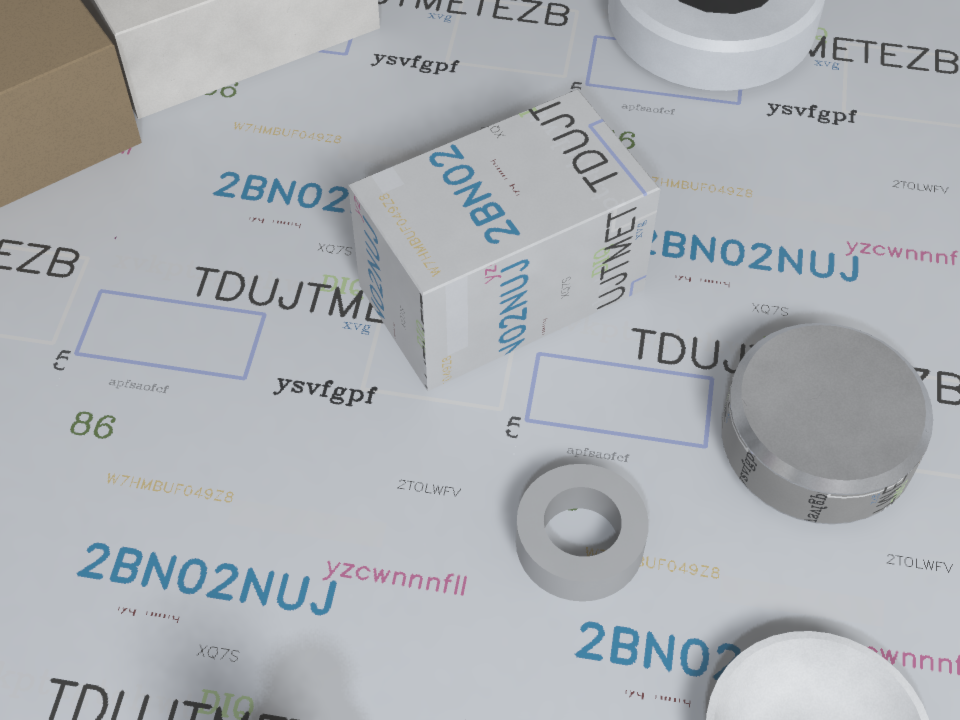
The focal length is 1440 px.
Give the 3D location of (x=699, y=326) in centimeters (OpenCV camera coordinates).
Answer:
(10.2, -1.6, 66.7)

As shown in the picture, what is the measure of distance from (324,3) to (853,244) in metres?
0.294

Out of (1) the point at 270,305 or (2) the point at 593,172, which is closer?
(2) the point at 593,172

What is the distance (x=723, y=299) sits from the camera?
67.6 cm

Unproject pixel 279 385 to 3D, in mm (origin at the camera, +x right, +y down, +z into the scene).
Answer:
(-91, 12, 649)

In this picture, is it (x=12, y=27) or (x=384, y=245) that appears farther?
(x=12, y=27)

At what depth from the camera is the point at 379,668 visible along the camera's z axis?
57.4 centimetres

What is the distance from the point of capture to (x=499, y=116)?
0.740 m

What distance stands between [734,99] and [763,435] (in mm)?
227

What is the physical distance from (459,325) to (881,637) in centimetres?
21.6

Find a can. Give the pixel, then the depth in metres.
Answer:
(826, 423), 0.597 metres

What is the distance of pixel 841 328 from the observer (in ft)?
2.048

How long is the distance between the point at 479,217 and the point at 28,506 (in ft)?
0.751

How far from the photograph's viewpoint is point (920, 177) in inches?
28.27

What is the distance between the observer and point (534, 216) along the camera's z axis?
60.8 centimetres

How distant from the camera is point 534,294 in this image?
63.0cm

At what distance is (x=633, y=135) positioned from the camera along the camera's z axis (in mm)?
733

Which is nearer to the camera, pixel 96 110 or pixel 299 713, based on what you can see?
pixel 299 713
